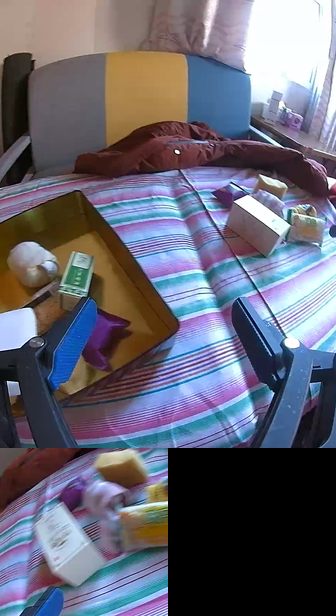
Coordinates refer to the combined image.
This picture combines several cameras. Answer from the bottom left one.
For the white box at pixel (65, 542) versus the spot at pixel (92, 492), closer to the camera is the white box at pixel (65, 542).
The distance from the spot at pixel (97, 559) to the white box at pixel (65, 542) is 1.7 inches.
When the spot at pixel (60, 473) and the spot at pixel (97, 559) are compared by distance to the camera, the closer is the spot at pixel (97, 559).
